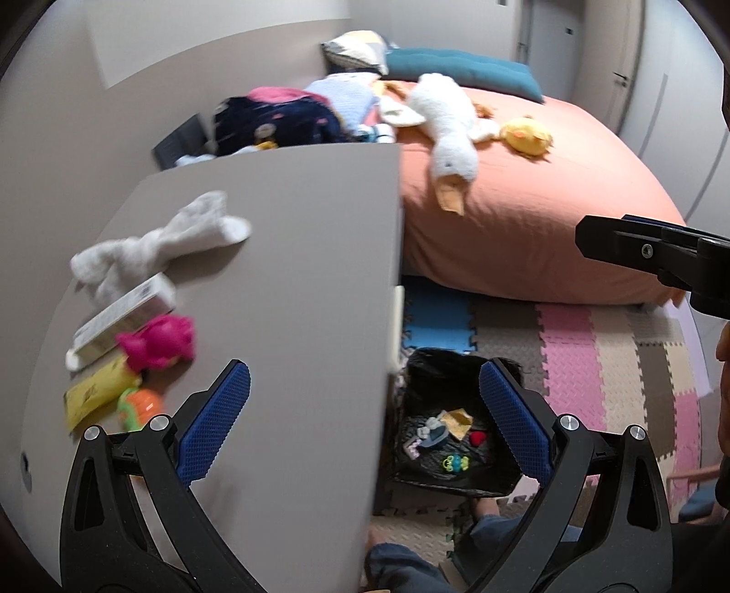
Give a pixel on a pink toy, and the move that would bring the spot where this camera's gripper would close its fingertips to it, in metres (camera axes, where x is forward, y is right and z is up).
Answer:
(158, 342), offset (0.027, -0.147, -0.002)

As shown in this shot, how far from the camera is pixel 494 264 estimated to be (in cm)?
85.6

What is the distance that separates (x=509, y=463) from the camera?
577 millimetres

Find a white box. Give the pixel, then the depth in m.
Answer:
(126,317), 0.185 m

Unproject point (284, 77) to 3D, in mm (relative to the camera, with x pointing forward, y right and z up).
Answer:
(877, -333, 875)

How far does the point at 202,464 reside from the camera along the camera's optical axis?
0.064m

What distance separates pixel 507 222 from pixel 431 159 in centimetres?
28.6

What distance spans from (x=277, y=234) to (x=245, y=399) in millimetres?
185

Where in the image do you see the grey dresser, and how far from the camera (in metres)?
[297,297], 0.213 metres

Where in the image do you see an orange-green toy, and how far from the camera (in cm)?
(142, 406), 14.3 cm

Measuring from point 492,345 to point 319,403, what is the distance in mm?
919

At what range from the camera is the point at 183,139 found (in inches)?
18.56

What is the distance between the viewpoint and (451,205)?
0.672 m

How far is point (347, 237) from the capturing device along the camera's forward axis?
245 mm

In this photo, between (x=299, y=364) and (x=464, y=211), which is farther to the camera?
(x=464, y=211)

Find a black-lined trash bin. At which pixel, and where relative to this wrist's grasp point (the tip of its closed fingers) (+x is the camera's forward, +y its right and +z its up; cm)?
(450, 475), offset (54.7, 24.8, -51.0)

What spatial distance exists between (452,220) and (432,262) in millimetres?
175

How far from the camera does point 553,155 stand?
86.0 centimetres

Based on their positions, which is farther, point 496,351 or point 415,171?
point 496,351

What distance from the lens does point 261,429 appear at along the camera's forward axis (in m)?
0.157

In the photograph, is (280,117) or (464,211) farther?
(464,211)

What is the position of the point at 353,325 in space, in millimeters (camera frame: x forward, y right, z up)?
(197, -9, -25)

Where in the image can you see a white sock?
[164, 242]
